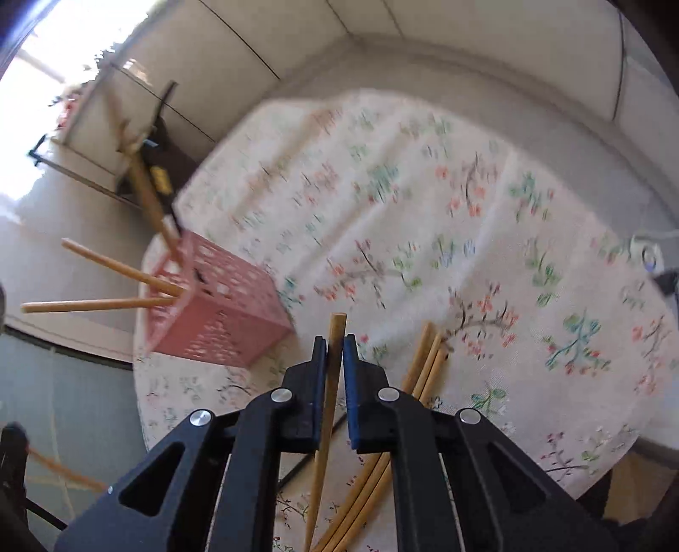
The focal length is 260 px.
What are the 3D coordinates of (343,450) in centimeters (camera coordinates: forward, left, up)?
(16.1, -0.6, -12.3)

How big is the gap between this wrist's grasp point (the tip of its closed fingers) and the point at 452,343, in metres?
0.077

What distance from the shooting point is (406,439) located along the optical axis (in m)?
0.057

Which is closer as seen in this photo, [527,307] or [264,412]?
[264,412]

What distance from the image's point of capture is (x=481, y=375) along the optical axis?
136mm

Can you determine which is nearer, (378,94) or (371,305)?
(371,305)

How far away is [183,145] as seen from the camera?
2.976 feet

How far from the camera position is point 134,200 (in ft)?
2.361

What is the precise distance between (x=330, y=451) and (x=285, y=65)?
4.234 ft

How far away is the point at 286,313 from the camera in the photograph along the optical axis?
0.223 meters

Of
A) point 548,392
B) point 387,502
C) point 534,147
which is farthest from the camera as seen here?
point 534,147

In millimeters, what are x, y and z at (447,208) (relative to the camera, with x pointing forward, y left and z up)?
(180, -85, 55)

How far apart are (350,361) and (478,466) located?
6.3 centimetres

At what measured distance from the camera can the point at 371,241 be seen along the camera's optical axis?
0.669 feet

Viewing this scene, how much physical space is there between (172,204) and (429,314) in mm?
202

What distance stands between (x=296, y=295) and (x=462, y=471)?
19.2 centimetres

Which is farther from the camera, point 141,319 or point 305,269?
point 141,319

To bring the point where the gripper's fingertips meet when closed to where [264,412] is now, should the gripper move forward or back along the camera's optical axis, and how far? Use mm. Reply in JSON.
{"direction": "back", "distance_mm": 63}

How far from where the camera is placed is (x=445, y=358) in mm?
151

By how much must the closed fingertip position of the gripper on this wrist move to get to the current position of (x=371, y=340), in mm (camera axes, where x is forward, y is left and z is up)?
(50, -24, -5)

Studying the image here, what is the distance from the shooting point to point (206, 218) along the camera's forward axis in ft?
1.128

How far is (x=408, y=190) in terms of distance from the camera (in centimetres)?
20.1

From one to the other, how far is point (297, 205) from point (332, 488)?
0.857 ft

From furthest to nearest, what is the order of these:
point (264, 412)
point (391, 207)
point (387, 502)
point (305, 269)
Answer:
point (305, 269)
point (391, 207)
point (387, 502)
point (264, 412)

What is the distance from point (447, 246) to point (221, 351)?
0.192 meters

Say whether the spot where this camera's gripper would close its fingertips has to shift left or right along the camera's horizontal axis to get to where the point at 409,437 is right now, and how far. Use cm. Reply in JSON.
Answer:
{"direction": "right", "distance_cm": 1.8}

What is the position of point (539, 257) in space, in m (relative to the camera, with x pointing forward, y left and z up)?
(0.135, -0.136, 0.016)
